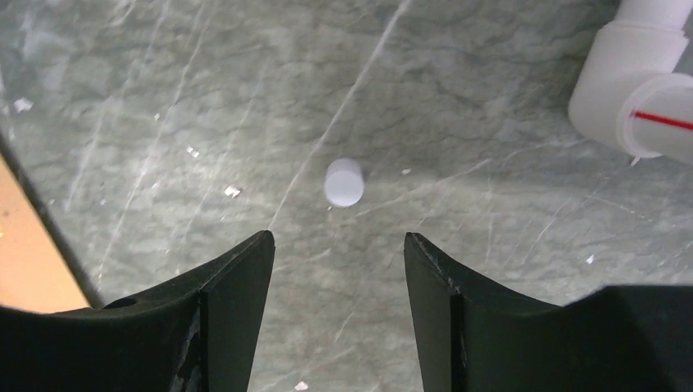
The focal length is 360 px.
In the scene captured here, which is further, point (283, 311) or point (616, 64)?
point (283, 311)

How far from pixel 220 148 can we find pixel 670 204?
10.40 inches

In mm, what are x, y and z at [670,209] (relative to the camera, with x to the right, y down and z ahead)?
(191, 9, 211)

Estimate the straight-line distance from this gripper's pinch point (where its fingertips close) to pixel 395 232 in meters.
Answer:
0.071

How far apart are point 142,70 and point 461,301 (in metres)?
0.183

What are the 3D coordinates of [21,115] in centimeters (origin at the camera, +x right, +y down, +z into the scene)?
(-17.2, -4.1, 18.2)

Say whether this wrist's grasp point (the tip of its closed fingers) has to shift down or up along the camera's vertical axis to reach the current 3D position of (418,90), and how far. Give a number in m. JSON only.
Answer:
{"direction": "up", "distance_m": 0.072}

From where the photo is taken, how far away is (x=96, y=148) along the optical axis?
0.623 ft

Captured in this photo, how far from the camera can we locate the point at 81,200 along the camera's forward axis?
202 mm

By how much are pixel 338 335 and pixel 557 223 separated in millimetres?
159

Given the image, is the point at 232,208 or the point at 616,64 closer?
the point at 616,64

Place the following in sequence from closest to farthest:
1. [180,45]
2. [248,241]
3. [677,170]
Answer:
1. [248,241]
2. [180,45]
3. [677,170]

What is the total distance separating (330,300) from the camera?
232 mm

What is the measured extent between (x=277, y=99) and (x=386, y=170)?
6.9cm

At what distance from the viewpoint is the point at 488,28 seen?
170 millimetres

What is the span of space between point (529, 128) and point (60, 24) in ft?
0.787

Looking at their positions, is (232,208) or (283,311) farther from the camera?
(283,311)

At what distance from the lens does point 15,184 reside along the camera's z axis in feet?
0.633

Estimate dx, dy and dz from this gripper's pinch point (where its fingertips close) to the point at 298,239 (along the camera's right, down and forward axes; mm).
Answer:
(-27, 9, 65)

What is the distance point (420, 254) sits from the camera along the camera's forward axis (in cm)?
11.0

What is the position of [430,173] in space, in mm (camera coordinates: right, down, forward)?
(43, -12, 199)

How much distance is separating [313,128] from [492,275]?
0.146m

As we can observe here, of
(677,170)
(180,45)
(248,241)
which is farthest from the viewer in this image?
(677,170)

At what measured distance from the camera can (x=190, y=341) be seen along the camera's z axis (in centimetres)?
7.2

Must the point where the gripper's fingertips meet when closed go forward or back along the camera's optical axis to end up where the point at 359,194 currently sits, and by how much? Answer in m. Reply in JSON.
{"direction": "forward", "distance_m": 0.031}

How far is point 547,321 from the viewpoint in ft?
0.145

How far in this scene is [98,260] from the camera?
0.714 feet
